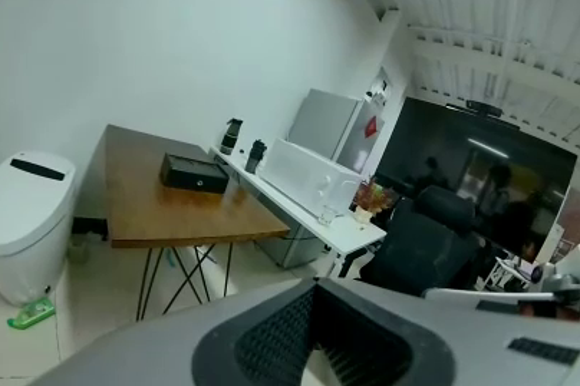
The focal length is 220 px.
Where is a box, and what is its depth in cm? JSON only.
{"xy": [194, 175], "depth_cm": 74.3}
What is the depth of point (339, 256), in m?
0.825
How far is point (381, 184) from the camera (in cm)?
154.8
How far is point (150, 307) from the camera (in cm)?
85.4
